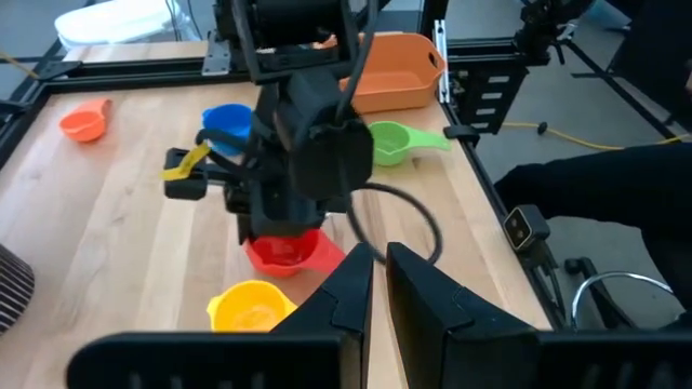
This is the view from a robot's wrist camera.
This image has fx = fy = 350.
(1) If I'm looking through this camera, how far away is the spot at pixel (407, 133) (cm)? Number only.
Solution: 54.7
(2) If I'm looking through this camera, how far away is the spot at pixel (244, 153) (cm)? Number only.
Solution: 30.4
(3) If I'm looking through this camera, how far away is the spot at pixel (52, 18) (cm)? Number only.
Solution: 264.7
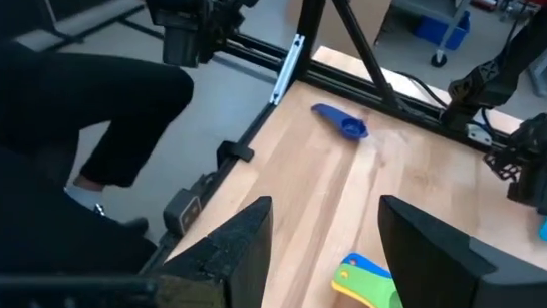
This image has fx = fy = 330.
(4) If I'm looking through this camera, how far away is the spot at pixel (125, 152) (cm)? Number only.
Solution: 92.5
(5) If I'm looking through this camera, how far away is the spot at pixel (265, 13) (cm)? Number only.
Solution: 276.2
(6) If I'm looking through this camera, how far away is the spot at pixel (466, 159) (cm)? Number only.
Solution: 64.4
